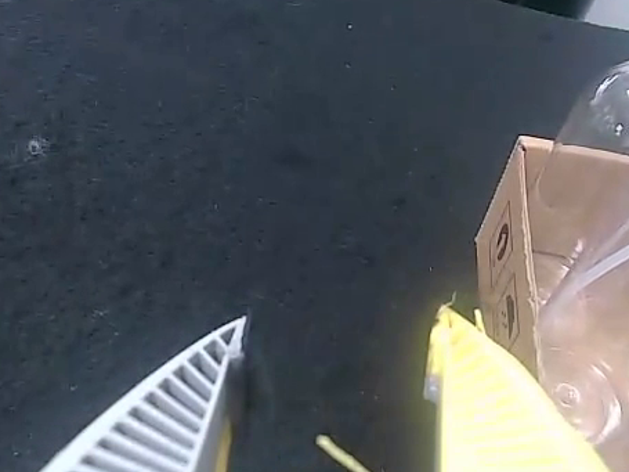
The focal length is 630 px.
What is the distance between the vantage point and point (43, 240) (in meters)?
0.235

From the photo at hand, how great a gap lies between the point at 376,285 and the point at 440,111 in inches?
4.85

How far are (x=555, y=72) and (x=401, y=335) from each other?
0.214 metres

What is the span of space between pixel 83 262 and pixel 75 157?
0.193ft

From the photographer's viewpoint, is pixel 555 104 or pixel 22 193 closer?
pixel 22 193

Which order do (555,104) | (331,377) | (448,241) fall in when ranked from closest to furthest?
(331,377)
(448,241)
(555,104)

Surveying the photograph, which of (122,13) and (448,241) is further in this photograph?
(122,13)

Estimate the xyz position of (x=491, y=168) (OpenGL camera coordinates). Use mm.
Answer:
(83, 32, -294)

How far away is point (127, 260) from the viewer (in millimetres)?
233

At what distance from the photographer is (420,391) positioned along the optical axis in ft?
0.686

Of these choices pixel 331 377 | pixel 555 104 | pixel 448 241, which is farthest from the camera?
pixel 555 104

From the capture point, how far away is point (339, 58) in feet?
1.126

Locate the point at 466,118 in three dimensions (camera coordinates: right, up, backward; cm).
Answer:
(7.7, 6.0, -31.8)

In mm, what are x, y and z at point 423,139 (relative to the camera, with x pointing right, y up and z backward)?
(53, 47, -303)

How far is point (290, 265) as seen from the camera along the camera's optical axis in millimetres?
240

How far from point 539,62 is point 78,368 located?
0.298m

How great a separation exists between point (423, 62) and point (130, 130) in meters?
0.165

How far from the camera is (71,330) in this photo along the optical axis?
21.0 centimetres

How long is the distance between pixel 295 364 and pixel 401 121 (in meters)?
0.150

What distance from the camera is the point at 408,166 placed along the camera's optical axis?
0.288m

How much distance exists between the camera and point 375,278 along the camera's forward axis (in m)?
0.240

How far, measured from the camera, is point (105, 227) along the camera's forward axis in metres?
0.242
